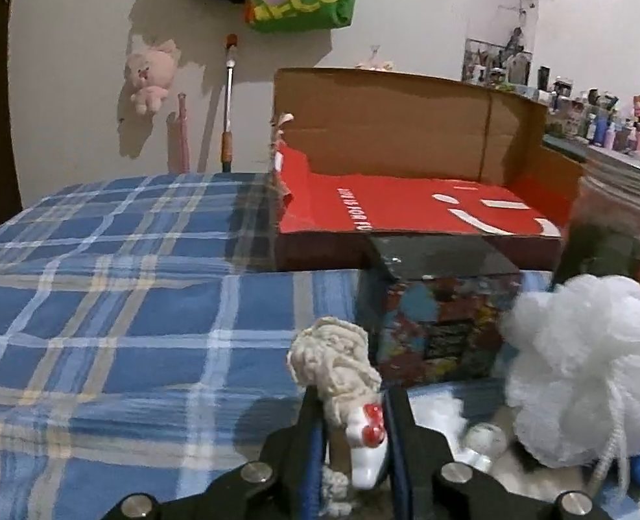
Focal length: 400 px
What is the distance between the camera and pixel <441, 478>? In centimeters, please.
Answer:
It's about 7.0 centimeters away.
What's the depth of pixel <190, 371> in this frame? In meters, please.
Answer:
Roughly 0.188 meters from the viewpoint.
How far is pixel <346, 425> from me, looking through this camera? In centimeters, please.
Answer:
Roughly 9.2 centimeters.
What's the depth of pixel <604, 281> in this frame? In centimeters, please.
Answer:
Roughly 13.3 centimeters.
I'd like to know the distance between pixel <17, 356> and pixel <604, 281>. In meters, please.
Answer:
Around 0.308 meters.
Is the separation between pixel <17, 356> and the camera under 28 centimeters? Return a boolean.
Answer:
true
